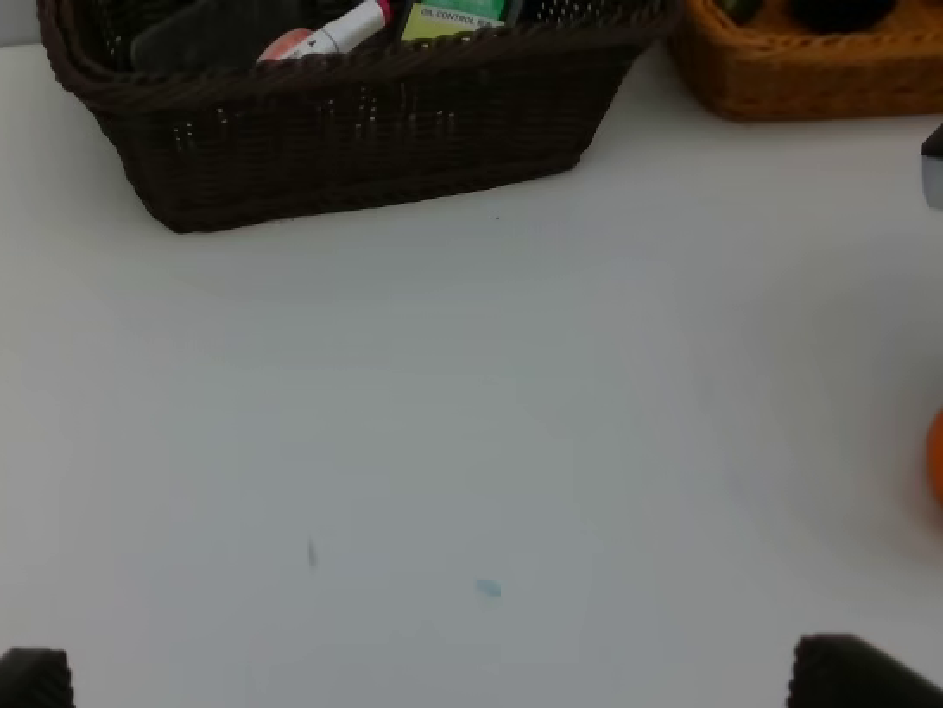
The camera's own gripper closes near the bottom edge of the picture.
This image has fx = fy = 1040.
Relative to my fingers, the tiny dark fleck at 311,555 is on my left.
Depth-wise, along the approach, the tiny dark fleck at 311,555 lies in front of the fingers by 0.27 metres.
